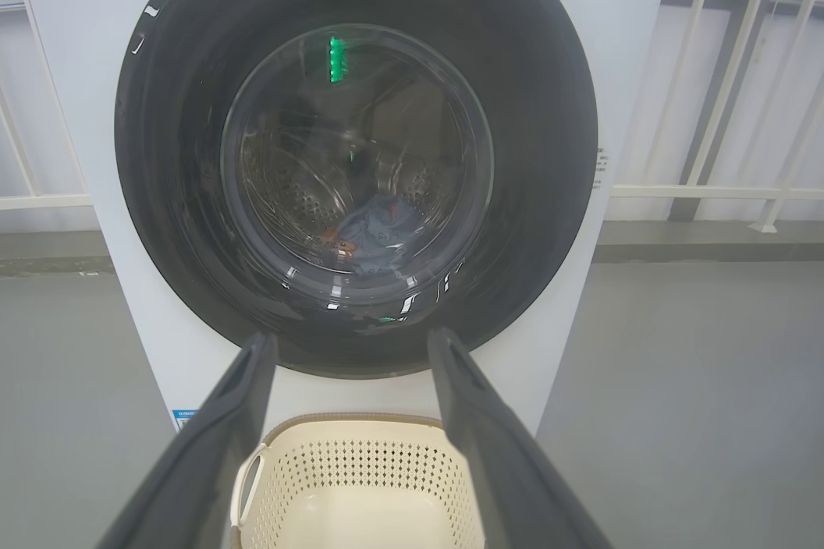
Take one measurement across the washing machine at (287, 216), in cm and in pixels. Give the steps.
True size ≈ 57.5 cm
Opposite edges: (97, 216), (602, 216)
Apparent size = 602 - 97 = 505 px
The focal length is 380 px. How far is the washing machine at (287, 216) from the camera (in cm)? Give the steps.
Distance = focal length · true size / apparent size = 380 · 57.5 / 505 = 43.3 cm
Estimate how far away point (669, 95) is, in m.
1.114
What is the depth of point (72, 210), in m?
1.077
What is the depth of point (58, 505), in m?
0.557
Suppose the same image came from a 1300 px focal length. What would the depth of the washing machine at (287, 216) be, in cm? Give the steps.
Distance = focal length · true size / apparent size = 1300 · 57.5 / 505 = 148.0 cm
